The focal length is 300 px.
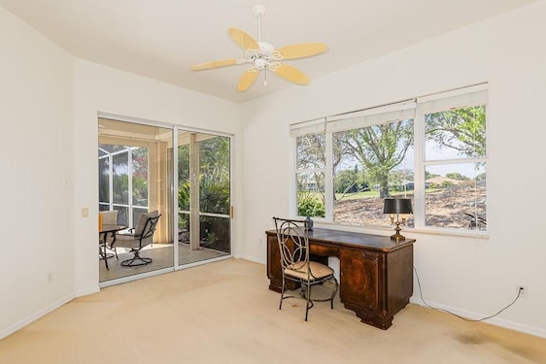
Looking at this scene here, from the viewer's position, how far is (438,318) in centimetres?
306

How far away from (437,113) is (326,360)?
281cm

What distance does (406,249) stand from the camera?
127 inches

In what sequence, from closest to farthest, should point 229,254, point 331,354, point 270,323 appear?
point 331,354 < point 270,323 < point 229,254

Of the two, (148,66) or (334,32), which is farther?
(148,66)

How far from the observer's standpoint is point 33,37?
3.01 metres

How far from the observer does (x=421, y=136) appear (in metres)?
3.52

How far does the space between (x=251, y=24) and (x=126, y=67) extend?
2.00m

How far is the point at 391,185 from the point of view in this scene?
3.77 meters

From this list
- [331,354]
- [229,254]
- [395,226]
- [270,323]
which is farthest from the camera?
[229,254]

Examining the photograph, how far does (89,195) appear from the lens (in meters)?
3.73

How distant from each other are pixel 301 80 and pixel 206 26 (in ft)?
3.64

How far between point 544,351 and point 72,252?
15.7 ft

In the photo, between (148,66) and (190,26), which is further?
(148,66)

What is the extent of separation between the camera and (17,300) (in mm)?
2723

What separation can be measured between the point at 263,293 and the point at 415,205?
211 centimetres

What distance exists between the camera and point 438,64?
131 inches

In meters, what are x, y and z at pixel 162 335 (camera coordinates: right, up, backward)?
(-1.01, -1.40, -2.65)

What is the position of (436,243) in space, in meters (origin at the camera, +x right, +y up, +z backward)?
(1.78, -0.67, -3.33)

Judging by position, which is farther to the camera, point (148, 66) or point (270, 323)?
point (148, 66)

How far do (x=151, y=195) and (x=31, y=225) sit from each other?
1.75 metres

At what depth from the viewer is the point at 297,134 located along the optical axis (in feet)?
15.6

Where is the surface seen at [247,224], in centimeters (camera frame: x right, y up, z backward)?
(-48, -80, -552)
